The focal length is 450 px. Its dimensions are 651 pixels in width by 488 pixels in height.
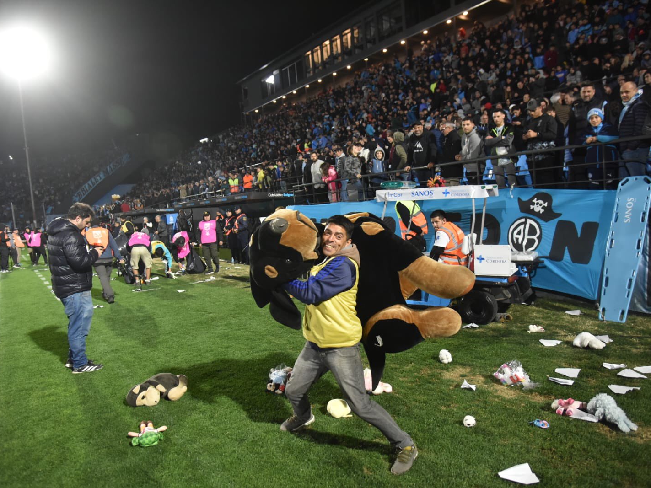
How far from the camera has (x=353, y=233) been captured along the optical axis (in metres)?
3.64

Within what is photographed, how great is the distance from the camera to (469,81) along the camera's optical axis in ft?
56.8

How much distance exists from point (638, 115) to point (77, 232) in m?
9.12

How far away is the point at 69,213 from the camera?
20.0 ft

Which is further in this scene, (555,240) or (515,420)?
(555,240)

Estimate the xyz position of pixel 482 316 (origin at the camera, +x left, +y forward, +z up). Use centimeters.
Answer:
(-249, 712, -115)

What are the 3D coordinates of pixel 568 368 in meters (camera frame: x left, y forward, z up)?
(-2.78, 5.13, -1.43)

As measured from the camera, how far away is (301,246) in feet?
11.0

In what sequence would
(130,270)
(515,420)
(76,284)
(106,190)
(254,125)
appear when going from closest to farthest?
1. (515,420)
2. (76,284)
3. (130,270)
4. (254,125)
5. (106,190)

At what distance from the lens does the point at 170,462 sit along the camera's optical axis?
12.4ft

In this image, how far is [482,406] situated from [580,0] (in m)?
16.7

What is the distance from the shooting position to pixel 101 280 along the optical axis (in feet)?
38.0

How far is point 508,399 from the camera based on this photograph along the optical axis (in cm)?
455

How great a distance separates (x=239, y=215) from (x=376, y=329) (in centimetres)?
1387

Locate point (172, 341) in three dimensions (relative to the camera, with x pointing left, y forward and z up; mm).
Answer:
(2541, 7461, -1628)

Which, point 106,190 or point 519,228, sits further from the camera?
point 106,190

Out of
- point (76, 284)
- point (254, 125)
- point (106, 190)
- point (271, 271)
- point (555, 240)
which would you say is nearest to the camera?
point (271, 271)

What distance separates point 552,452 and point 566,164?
23.0 feet

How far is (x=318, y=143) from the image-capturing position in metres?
23.5

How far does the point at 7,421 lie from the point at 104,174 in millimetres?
51394

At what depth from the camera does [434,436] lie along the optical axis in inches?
155

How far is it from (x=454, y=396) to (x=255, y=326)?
4.21m

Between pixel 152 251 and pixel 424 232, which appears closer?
pixel 424 232
